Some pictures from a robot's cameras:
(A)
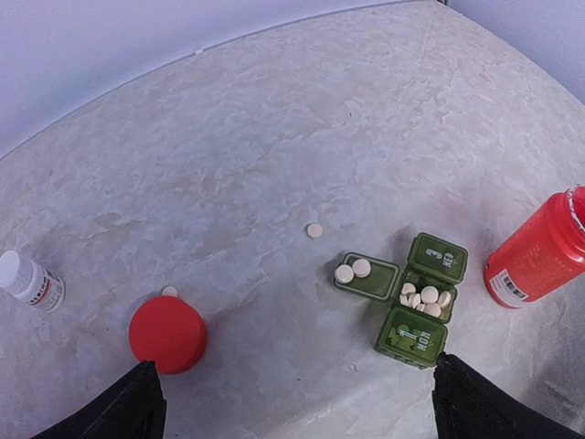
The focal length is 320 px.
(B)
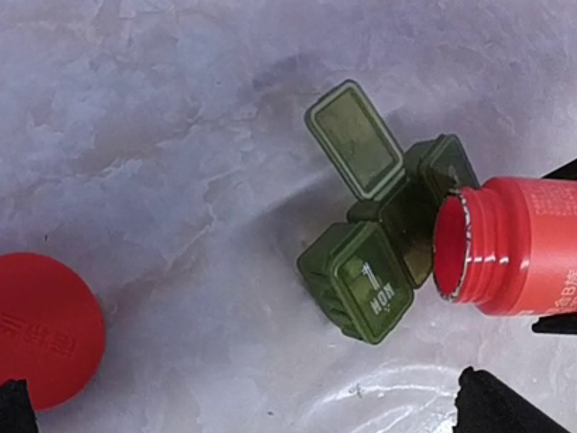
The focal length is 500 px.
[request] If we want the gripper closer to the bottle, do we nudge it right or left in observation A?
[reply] left
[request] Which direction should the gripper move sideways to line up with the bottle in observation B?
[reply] right
